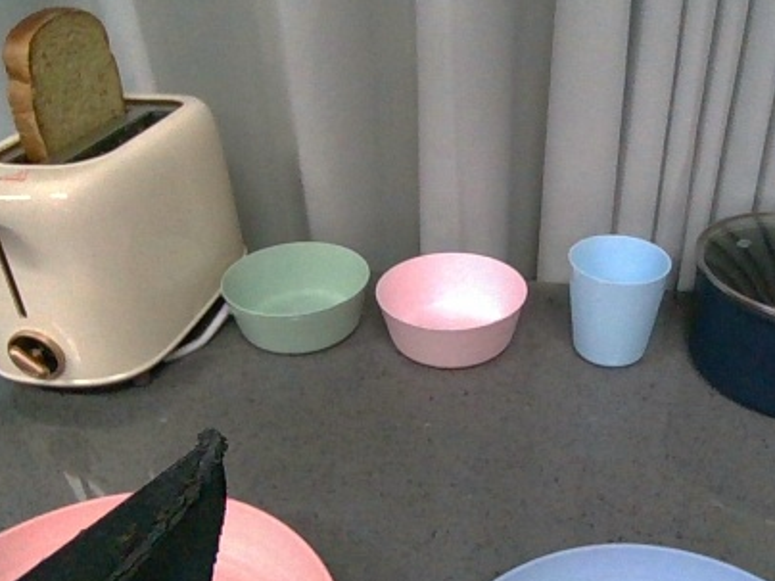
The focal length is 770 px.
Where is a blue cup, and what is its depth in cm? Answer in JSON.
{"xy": [609, 259], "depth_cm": 59.7}
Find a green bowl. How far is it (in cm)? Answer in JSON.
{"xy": [292, 296], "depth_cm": 64.9}
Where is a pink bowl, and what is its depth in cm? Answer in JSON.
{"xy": [449, 305], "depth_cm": 63.3}
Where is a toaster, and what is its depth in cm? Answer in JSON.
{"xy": [93, 254], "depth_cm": 48.7}
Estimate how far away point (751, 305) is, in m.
0.500
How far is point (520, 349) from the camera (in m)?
0.595
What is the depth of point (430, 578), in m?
0.412
